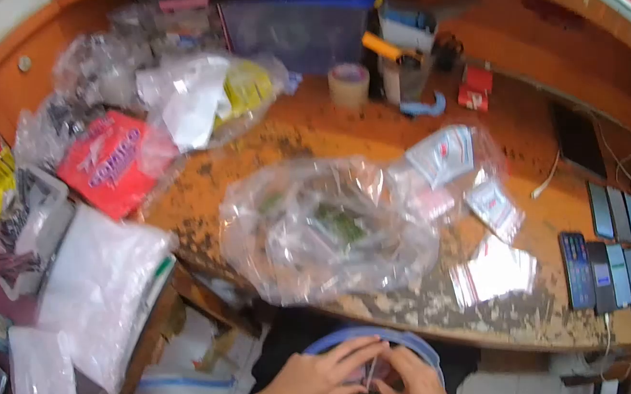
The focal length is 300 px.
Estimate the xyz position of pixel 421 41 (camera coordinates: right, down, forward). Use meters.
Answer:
(0.259, -0.377, 0.612)

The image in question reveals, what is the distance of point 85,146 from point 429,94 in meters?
0.909

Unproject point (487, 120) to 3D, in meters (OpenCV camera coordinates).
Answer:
(0.426, -0.187, 0.623)

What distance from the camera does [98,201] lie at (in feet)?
1.678

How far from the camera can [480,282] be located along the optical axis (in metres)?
0.426

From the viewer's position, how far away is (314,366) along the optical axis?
11.30 inches

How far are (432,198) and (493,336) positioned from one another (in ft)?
0.879

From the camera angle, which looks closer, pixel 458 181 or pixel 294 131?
pixel 458 181

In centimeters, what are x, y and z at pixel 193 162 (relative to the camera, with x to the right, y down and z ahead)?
(-26.3, -7.3, 59.7)

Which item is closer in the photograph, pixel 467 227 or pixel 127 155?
pixel 467 227

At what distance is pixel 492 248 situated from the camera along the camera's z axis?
44.9 centimetres

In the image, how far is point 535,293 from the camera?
0.401 metres

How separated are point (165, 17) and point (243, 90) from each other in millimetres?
455

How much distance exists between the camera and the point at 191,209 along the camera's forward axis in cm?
53.9

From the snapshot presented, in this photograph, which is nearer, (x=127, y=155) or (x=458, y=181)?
(x=458, y=181)

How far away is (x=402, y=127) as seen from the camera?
0.633 m

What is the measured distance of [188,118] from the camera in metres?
0.590

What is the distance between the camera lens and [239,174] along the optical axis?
566 millimetres

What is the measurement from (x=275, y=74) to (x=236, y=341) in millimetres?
1025

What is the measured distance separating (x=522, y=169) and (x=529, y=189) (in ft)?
0.205

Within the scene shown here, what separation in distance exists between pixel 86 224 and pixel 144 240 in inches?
6.71
